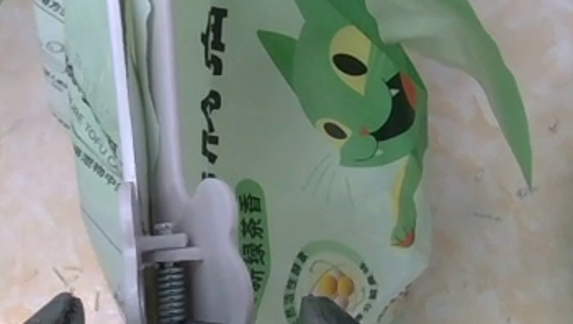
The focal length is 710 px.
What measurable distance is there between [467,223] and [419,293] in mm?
45

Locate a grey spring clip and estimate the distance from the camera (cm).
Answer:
(177, 288), 14.4 cm

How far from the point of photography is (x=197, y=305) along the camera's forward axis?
145mm

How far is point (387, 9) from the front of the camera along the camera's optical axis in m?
0.26

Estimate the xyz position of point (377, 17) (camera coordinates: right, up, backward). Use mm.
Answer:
(32, 51, -262)

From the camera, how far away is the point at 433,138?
1.286 ft

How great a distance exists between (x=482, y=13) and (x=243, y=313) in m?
0.30

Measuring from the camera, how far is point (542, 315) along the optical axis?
38.1 cm

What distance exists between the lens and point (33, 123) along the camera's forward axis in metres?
0.39

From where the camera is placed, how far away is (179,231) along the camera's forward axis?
0.479 feet

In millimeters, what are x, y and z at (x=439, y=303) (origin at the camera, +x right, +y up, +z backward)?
(80, -76, -381)

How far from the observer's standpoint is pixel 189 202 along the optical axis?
14.7cm

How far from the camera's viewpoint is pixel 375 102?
0.26m

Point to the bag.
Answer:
(308,90)
